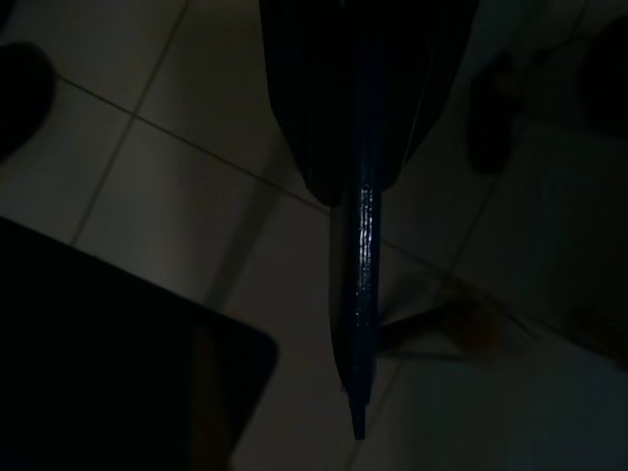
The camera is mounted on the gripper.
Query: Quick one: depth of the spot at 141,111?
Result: 63.0 cm
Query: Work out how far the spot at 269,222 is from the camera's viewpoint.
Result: 66.5 cm
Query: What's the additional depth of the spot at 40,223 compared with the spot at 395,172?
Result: 56.3 cm
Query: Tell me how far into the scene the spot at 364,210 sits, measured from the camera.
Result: 7.0 cm
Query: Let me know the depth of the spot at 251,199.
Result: 65.9 cm
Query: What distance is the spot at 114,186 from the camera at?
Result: 63.9 cm
